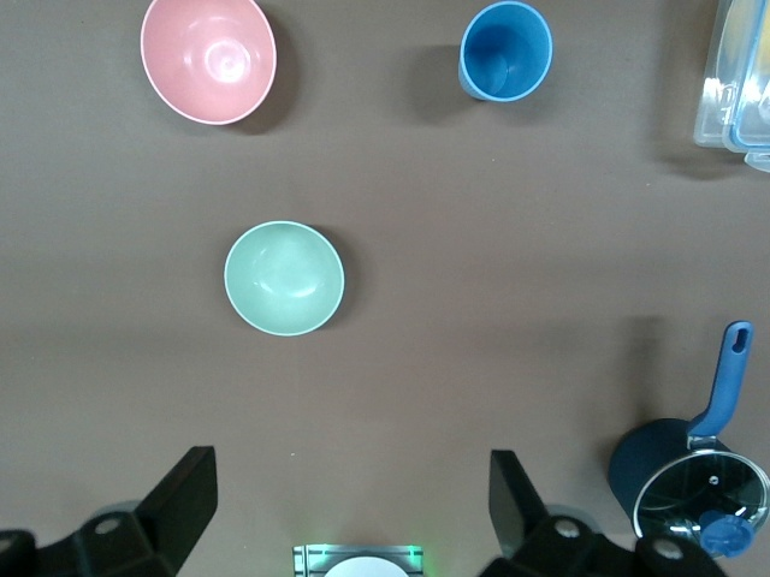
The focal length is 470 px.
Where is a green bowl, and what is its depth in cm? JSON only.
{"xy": [284, 275], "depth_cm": 58.6}
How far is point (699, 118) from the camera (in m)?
0.536
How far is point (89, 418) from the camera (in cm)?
64.4
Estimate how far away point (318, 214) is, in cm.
56.9
